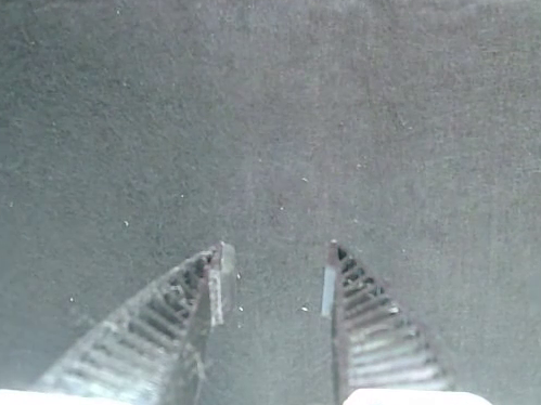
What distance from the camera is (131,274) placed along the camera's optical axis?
8.97 inches

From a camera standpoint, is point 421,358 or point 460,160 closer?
point 421,358

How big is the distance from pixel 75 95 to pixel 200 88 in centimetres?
5.4

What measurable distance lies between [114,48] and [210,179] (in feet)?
0.229

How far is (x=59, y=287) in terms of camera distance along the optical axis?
0.228m

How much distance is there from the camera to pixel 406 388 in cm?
8.6

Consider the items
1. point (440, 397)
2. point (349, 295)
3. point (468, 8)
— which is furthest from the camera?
point (468, 8)

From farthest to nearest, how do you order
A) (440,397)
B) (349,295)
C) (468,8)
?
(468,8) → (349,295) → (440,397)

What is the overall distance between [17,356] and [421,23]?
0.240 metres

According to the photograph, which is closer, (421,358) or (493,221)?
(421,358)

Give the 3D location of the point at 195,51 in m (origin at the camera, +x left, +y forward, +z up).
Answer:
(0.032, 0.208, 0.065)

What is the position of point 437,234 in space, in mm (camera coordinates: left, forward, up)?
(-77, 233, -15)

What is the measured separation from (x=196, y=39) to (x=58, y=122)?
0.233ft

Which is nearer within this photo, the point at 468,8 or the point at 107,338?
the point at 107,338

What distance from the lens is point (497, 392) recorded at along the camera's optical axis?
0.828 ft

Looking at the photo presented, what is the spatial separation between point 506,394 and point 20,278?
242 millimetres

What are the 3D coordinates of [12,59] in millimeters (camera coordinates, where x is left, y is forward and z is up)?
(110, 204, 61)

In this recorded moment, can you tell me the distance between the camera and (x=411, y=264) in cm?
23.5

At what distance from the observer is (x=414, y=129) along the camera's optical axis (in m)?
0.222

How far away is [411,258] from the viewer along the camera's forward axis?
234 mm

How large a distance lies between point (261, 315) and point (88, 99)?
126mm

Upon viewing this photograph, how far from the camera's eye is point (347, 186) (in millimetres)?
225

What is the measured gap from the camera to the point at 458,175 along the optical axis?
0.228 metres
